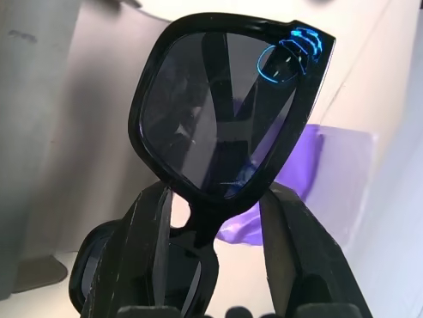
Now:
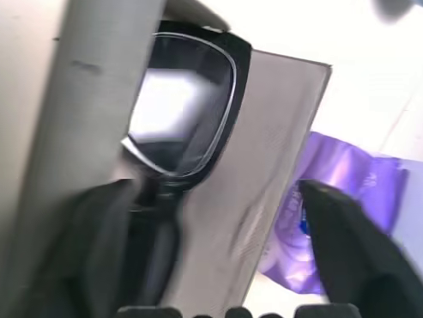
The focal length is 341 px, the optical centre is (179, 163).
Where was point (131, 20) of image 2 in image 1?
out of view
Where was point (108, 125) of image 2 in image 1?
[43, 86]
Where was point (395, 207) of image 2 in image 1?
[314, 168]
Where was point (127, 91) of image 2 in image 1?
[58, 57]
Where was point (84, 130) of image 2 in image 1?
[23, 89]
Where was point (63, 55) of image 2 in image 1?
[3, 25]
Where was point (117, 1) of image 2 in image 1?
out of view
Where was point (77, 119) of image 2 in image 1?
[16, 80]
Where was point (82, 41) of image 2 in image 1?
[19, 14]
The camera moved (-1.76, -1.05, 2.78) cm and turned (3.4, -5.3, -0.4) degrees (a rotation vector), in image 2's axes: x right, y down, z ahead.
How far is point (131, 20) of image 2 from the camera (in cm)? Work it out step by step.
Same point in image 1: out of view, so can't triangulate
Depth: about 10.5 cm
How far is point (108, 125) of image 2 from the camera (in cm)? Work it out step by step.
Same point in image 1: (43, 86)
Lens distortion: small
Without the rotation = (43, 86) rotated by (-3.4, 5.3, 0.4) degrees = (80, 108)
Parallax in x = 80 - 108 = -28 px
Pixels from centre = 80 - 179 = -99 px
Depth = (focal length * move right - pixels from centre * move ahead) / parallax = (341 * (-1.76) - (-99) * 2.78) / (-28) = (-600.16 - (-275.22)) / (-28) = -324.94 / (-28) = 11.6 cm
